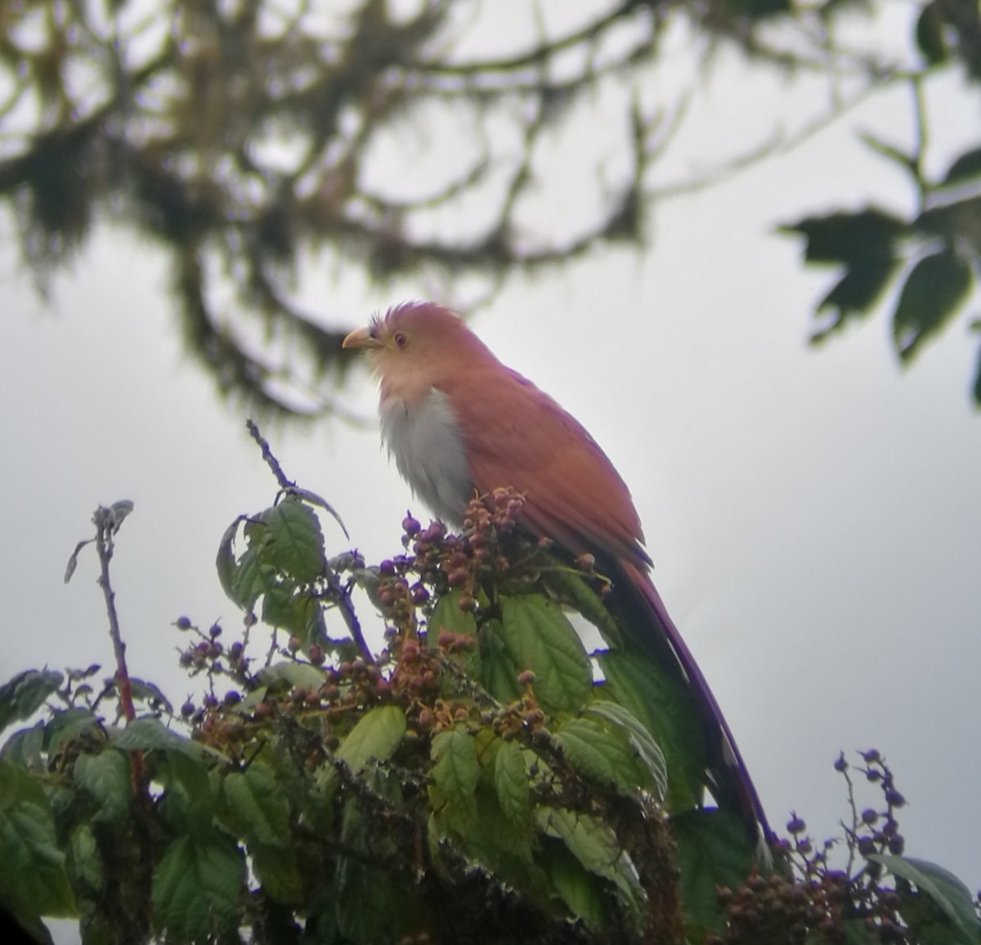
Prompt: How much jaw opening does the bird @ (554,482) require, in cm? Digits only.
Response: 10.7

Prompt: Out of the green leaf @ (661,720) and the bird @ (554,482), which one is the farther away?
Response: bird

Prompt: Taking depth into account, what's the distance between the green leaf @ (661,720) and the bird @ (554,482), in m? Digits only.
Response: 0.304

